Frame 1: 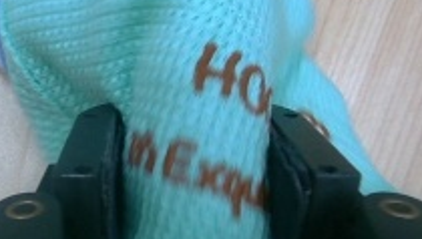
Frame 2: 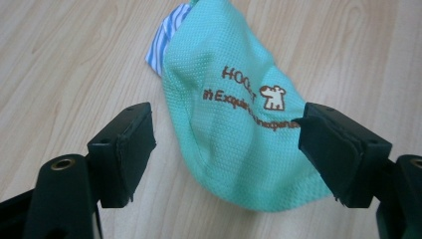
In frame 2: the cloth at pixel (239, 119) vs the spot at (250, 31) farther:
The spot at (250, 31).
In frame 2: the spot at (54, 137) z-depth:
19.9 centimeters.
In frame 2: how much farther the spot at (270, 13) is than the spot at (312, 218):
5.3 centimeters.
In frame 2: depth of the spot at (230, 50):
16.4 centimeters.
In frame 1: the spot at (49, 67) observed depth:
10.1 centimeters.
